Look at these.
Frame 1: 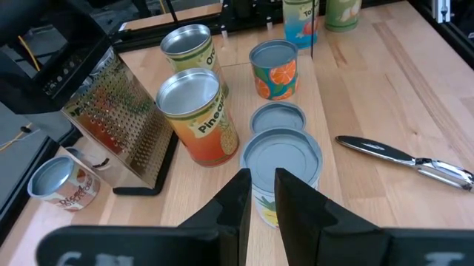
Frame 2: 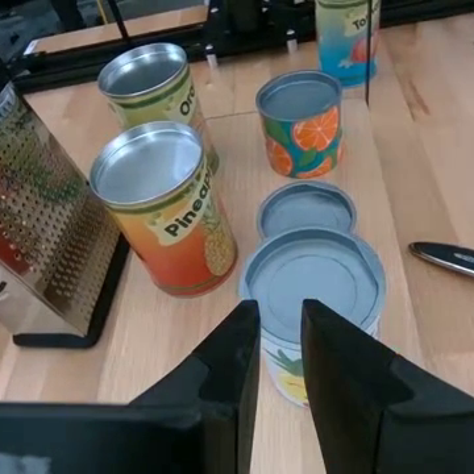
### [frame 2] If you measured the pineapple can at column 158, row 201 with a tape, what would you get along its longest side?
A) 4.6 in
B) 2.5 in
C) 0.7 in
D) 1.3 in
A

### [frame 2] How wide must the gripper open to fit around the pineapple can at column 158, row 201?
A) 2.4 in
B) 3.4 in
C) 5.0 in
A

